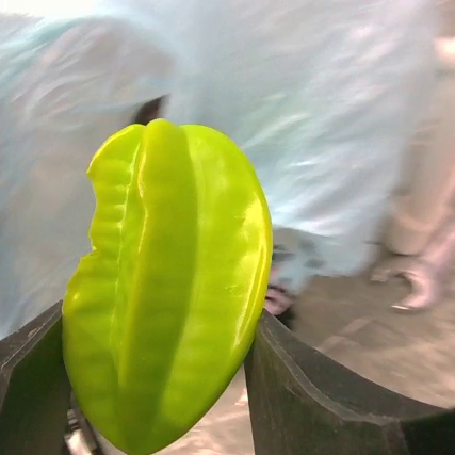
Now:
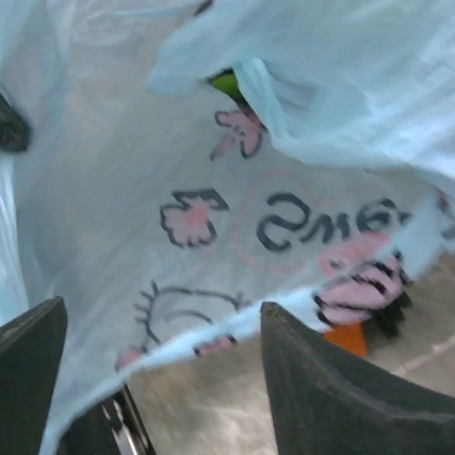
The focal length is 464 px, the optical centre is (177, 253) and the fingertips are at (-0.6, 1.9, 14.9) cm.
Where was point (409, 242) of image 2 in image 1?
[294, 271]
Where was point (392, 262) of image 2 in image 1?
[282, 285]
